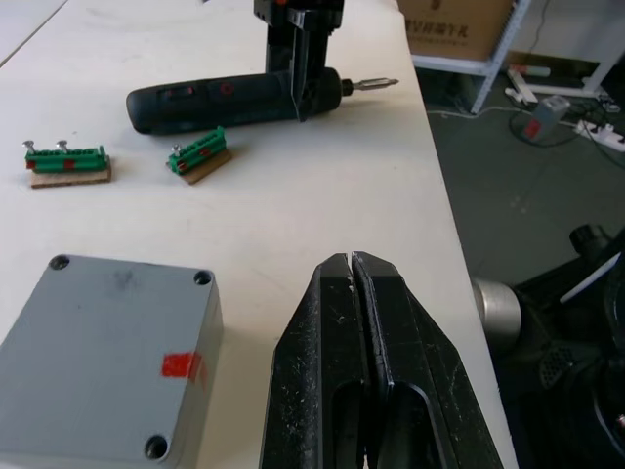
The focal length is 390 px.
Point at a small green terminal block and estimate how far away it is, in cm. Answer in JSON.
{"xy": [189, 156], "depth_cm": 27.0}
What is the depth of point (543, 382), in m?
0.29
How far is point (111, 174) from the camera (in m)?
0.27
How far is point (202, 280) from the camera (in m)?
0.17
